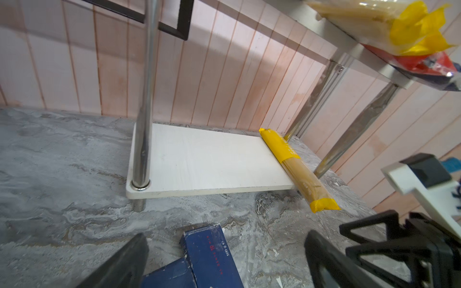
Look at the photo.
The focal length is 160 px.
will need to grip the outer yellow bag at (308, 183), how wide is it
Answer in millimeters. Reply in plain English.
The outer yellow bag at (308, 183) has a width of 57 millimetres.
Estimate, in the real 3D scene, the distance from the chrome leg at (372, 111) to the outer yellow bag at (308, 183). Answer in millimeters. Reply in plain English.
As the crow flies, the chrome leg at (372, 111) to the outer yellow bag at (308, 183) is 205 millimetres.
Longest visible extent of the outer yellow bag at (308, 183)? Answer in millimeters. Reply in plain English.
Lengthwise, the outer yellow bag at (308, 183) comes in at around 283 millimetres.
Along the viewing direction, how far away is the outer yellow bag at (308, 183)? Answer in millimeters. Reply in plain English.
The distance between the camera and the outer yellow bag at (308, 183) comes out to 399 millimetres.
